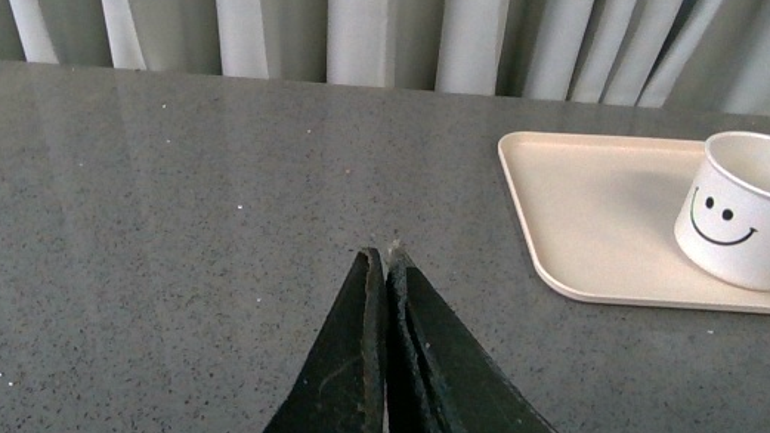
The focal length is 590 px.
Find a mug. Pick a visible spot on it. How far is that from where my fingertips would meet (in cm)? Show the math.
Where the fingertips would meet: at (377, 267), depth ≈ 10.2 cm
Mug: at (738, 219), depth ≈ 40.5 cm
Forward = object depth - fingertip depth = 40.5 - 10.2 = 30.3 cm
Right of the fingertips ≈ 27.7 cm
Down from the fingertips ≈ 3.1 cm
Straight-line distance = √(forward² + right² + down²) = √(30.3² + 27.7² + 3.1²) = 41.2 cm
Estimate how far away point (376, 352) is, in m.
0.074
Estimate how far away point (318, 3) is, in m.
0.691
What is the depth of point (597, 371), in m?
0.366
